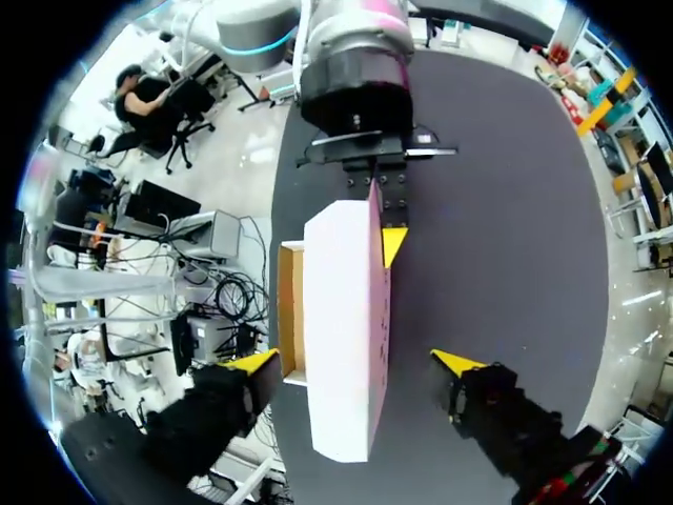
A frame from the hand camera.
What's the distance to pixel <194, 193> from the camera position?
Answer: about 135.4 centimetres
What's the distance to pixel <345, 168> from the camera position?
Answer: about 16.6 centimetres
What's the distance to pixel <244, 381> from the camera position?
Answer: about 6.6 centimetres
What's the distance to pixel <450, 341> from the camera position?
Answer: about 28.0 centimetres
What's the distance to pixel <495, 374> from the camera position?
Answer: about 6.6 centimetres
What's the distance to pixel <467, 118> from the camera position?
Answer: about 29.5 centimetres
